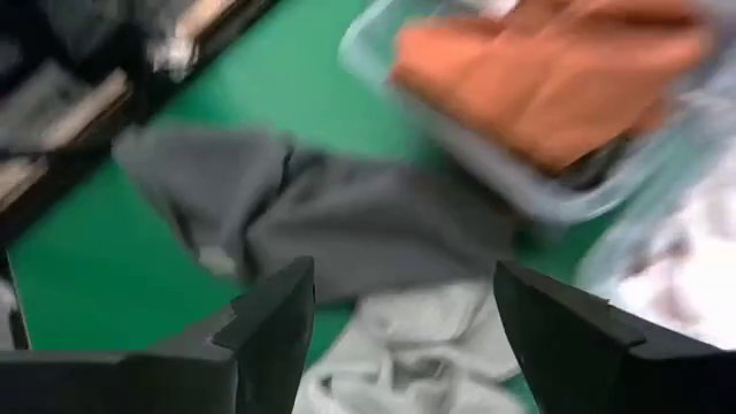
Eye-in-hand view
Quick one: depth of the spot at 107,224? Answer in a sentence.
Measured from the camera, the spot at 107,224 is 54.3 cm away.
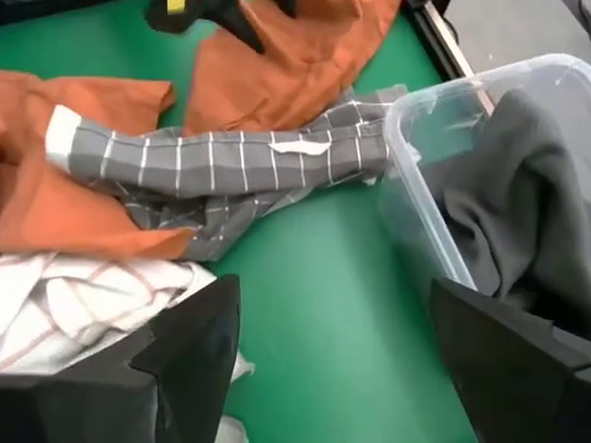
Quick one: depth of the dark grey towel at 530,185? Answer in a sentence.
Measured from the camera, the dark grey towel at 530,185 is 29.9 cm away.
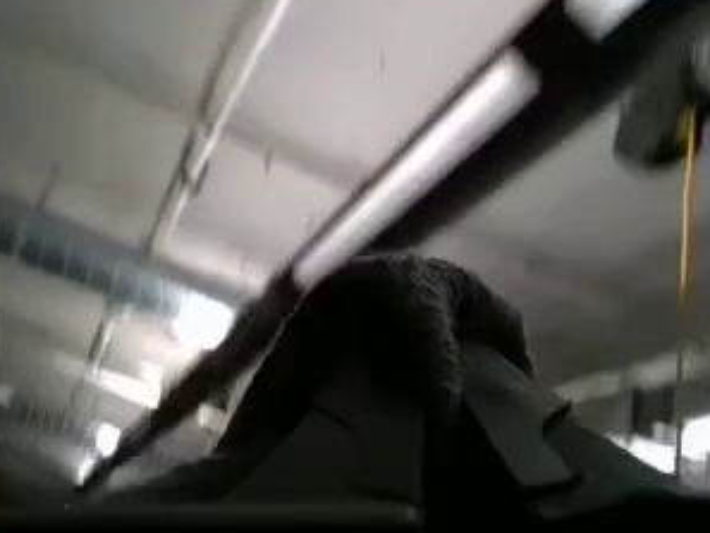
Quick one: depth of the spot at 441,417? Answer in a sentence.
Measured from the camera, the spot at 441,417 is 8.5 cm away.
